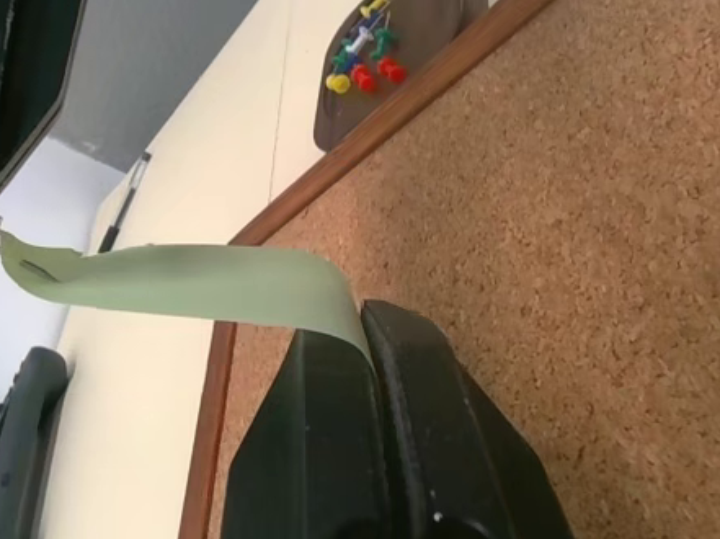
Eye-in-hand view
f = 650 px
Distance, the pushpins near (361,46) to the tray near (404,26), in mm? It comes to 25 millimetres.
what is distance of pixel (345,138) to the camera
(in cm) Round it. The camera is 26 centimetres from pixel (345,138).
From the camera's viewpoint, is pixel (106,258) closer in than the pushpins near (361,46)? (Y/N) Y
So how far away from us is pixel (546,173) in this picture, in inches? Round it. Estimated at 6 inches.
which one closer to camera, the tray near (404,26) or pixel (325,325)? Pixel (325,325) is closer.
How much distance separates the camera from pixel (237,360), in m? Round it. Roughly 0.26 metres.
